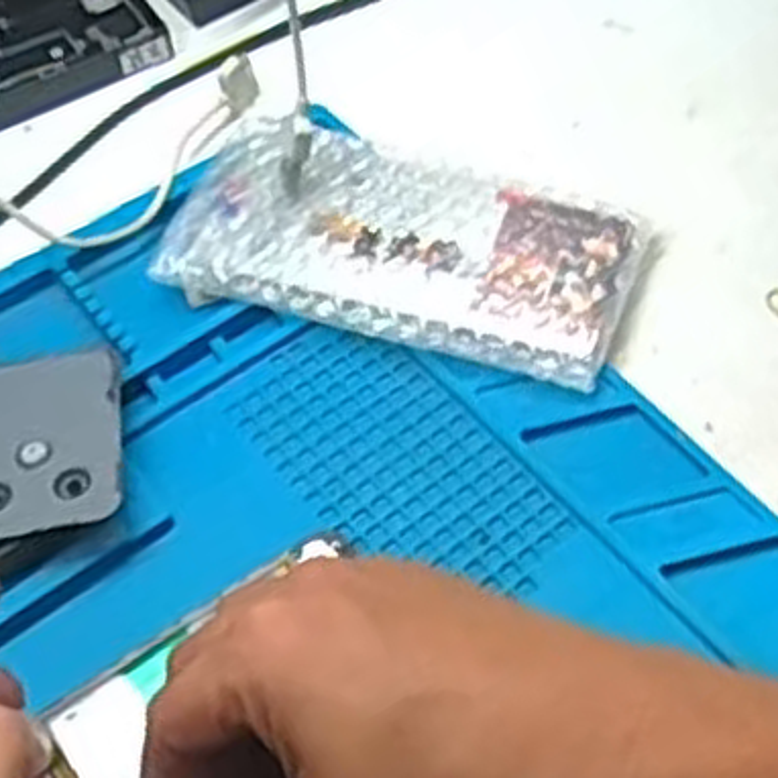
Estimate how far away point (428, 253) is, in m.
0.507
